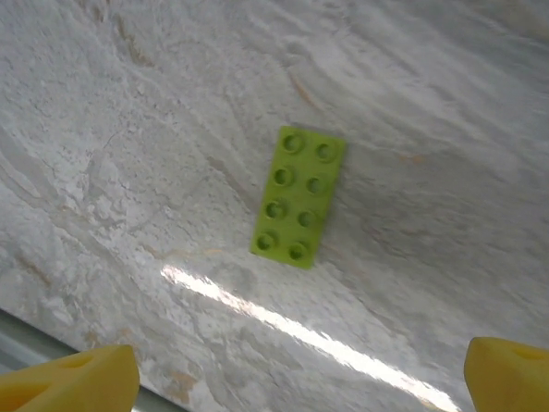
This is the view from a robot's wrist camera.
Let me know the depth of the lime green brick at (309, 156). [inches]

6.7

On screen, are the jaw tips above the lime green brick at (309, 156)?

no

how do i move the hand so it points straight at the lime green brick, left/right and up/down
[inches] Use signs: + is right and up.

[0.2, 1.1]

